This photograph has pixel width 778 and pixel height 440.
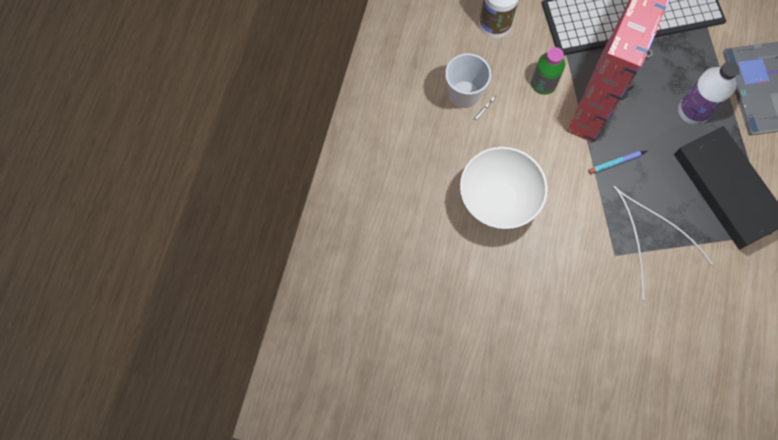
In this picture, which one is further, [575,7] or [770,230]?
[575,7]

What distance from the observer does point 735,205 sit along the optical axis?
4.353 ft

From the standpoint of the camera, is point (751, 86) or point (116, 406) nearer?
point (751, 86)

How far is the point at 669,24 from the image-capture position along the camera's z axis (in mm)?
1466

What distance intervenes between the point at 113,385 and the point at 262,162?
73.5 centimetres

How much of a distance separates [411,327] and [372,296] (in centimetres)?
9.3

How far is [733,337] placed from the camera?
1.29m

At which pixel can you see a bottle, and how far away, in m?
[708,93], 1.309 m

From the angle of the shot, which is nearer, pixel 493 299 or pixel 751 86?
pixel 493 299

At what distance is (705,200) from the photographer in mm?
1363

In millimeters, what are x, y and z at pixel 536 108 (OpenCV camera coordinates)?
(296, -224, 1432)

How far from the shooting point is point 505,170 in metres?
1.38

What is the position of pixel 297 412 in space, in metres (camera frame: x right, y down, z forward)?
(-0.162, 0.340, 1.261)

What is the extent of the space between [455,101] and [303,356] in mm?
575

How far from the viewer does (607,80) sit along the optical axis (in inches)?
47.08

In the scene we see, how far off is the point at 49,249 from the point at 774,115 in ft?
6.07

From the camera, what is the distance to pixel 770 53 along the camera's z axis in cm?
144.4

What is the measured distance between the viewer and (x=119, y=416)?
6.149 feet
